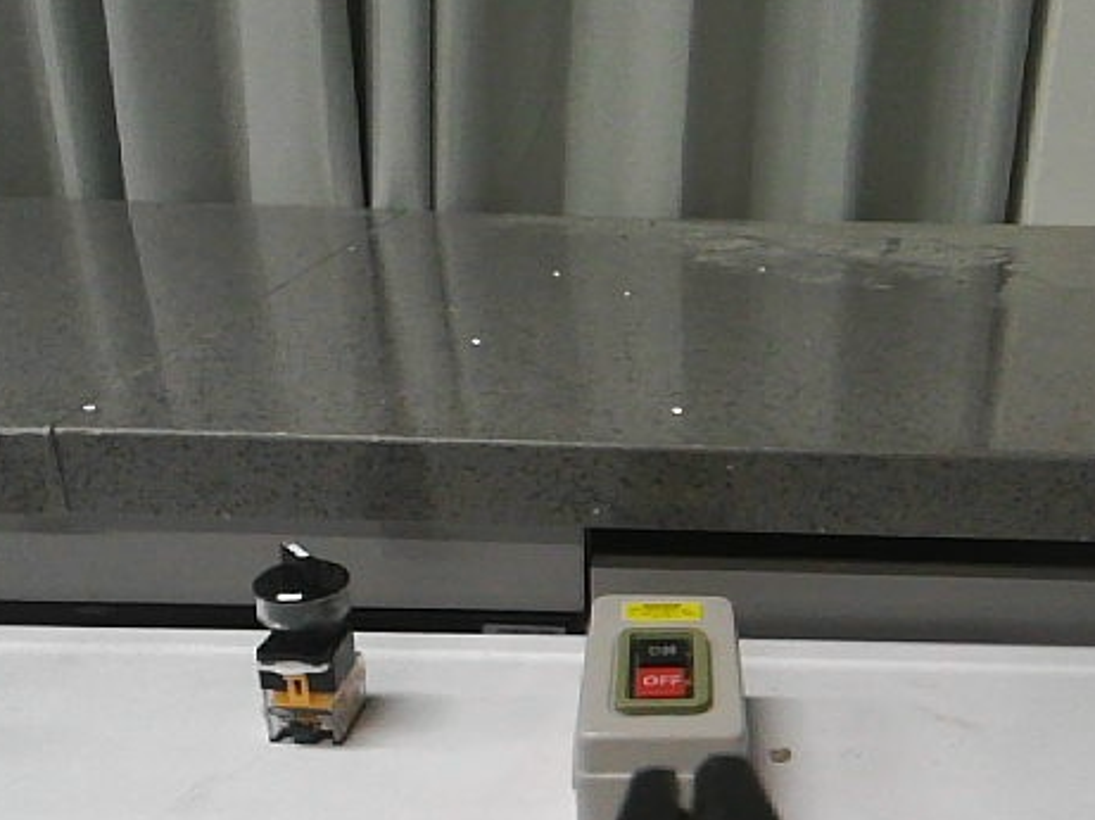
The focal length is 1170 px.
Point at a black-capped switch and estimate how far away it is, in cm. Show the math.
Location: (312, 669)
Edges: (305, 547), (312, 741)
Size in the image = sqrt((312 - 305)^2 + (741 - 547)^2) = 194 px
Real size ≈ 7.5 cm
Depth = focal length * real size / size in the image = 1170 * 7.5 / 194 = 45.2 cm
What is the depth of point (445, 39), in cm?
102.3
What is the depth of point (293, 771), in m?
0.44
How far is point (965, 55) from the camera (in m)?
1.06
